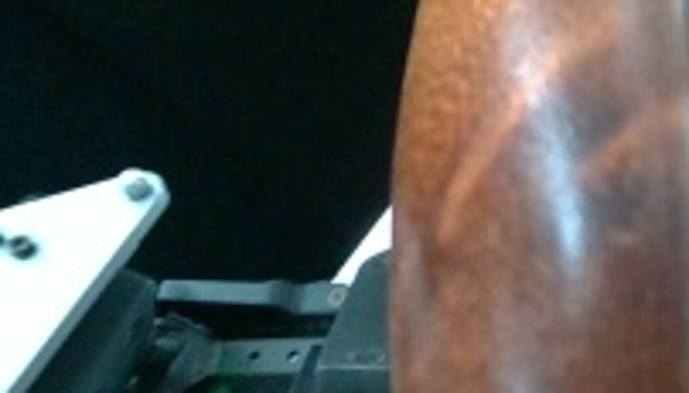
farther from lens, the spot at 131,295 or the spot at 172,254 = spot at 172,254
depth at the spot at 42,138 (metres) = 1.112
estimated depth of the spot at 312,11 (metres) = 1.223
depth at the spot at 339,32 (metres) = 1.246
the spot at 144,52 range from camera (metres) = 1.141
